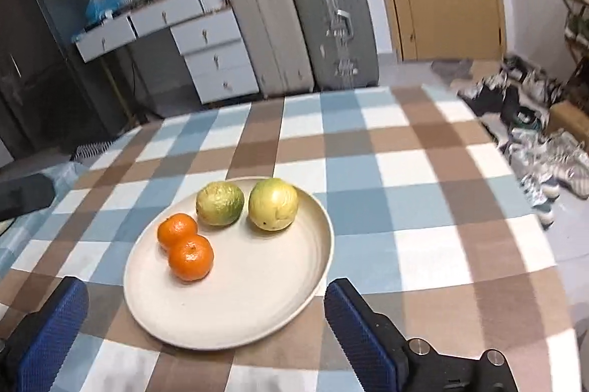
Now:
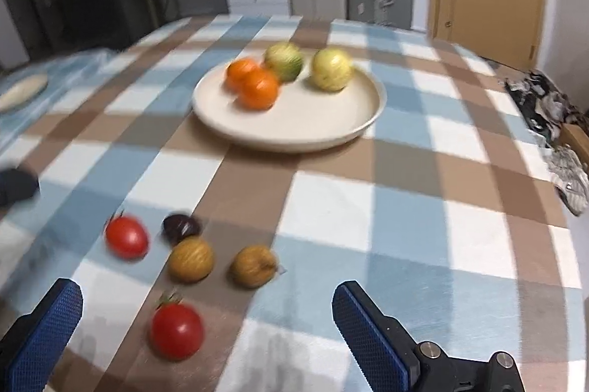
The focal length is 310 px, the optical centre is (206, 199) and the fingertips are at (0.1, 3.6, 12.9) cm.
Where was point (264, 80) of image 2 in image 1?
[193, 251]
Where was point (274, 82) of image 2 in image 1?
[207, 246]
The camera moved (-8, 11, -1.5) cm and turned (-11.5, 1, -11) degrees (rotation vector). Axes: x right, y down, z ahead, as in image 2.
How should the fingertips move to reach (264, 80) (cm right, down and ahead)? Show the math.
Match in image 1: (193, 251)
Lens distortion: too large to triangulate
Depth by eye ≈ 30.3 cm
Right of the camera ≈ 6.0 cm
Down from the camera ≈ -12.5 cm
Offset = (right, down, depth) - fingertips = (6.0, -12.5, 30.3) - (0.1, 3.6, 12.9) = (5.9, -16.1, 17.4) cm
Between the fingers? no
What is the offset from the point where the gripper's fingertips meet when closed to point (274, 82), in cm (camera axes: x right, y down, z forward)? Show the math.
Match in image 1: (207, 246)
Lens distortion: too large to triangulate
Depth by eye ≈ 30.7 cm
Right of the camera ≈ 7.2 cm
Down from the camera ≈ -12.4 cm
Offset = (right, down, depth) - fingertips = (7.2, -12.4, 30.7) - (0.1, 3.6, 12.9) = (7.1, -16.0, 17.8) cm
Between the fingers? no
